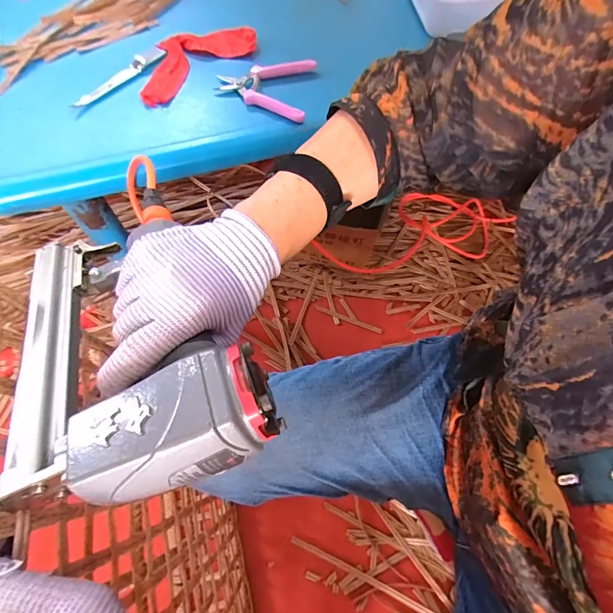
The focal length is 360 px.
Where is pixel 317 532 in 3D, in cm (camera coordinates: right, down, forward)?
(2.4, 47.6, 75.4)

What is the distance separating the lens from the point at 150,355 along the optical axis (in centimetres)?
20.7

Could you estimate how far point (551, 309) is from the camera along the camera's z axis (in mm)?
226

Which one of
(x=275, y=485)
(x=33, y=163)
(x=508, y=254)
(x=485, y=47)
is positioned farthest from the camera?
(x=508, y=254)

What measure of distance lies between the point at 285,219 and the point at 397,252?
2.589 ft

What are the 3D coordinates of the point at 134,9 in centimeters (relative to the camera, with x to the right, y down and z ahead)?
(-29.3, -50.7, 60.9)

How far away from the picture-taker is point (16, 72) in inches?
21.60

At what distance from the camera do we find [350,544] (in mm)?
743

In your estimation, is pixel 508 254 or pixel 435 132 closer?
pixel 435 132

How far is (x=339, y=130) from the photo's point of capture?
291mm

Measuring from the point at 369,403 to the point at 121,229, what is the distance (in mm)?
537

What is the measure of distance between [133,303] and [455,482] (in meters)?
0.354

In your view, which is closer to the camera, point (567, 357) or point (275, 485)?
point (567, 357)

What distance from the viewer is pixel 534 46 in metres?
0.207

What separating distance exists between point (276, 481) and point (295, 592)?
1.705 ft

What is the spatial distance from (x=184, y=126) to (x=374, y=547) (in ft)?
2.775

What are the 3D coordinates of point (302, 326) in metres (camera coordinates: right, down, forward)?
(-0.009, 0.052, 0.922)

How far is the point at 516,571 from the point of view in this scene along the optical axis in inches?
11.16

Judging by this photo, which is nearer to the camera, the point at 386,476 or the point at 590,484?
the point at 590,484

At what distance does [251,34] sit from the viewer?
57.2 cm

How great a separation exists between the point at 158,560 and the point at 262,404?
1.120 feet

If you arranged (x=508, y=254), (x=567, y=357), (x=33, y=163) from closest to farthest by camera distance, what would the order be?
1. (x=567, y=357)
2. (x=33, y=163)
3. (x=508, y=254)

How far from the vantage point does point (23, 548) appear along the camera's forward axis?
0.705ft
